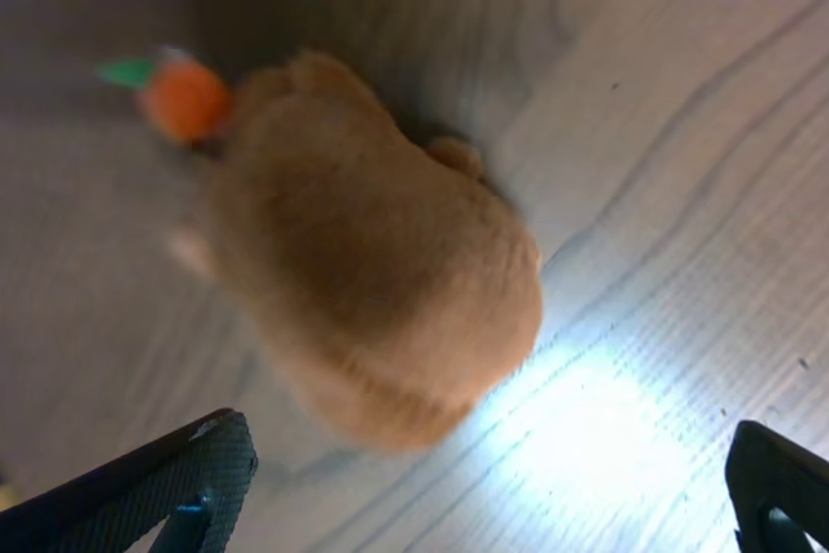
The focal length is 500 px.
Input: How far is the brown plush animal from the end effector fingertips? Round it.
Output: 6 centimetres
